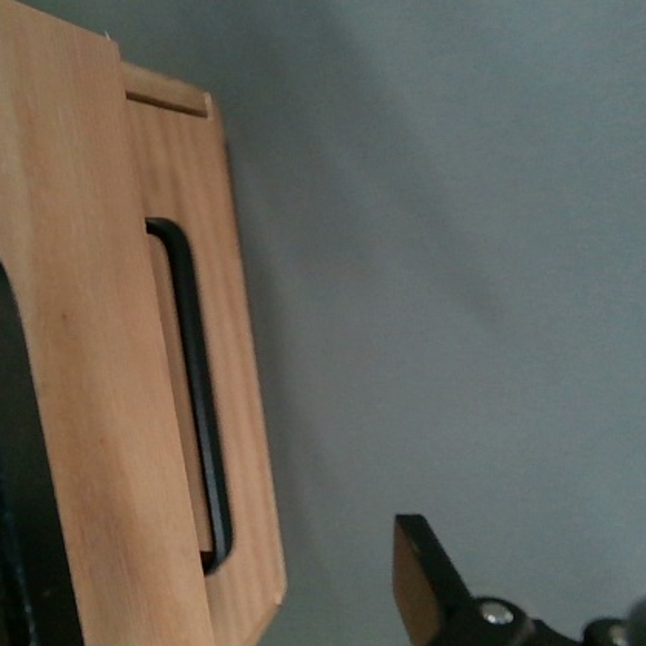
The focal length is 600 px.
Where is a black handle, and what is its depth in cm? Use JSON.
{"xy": [165, 228], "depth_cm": 26.6}
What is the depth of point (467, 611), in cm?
9.6
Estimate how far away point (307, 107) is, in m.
0.341
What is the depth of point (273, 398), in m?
0.385
